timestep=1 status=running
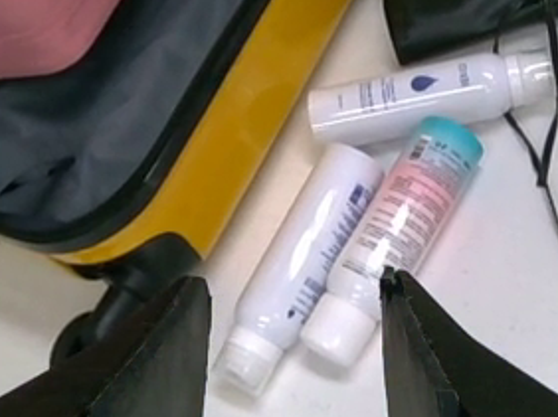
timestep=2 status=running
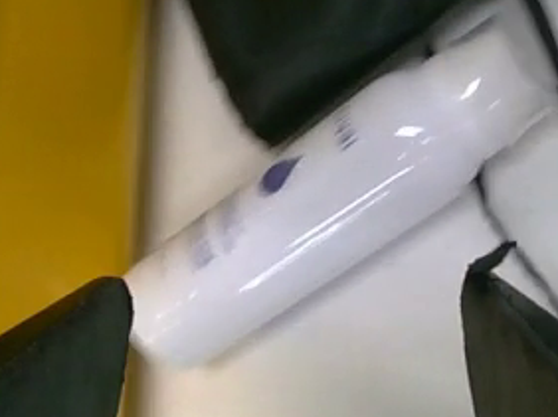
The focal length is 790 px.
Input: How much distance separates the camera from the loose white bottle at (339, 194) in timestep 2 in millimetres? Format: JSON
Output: {"result_mm": 232}
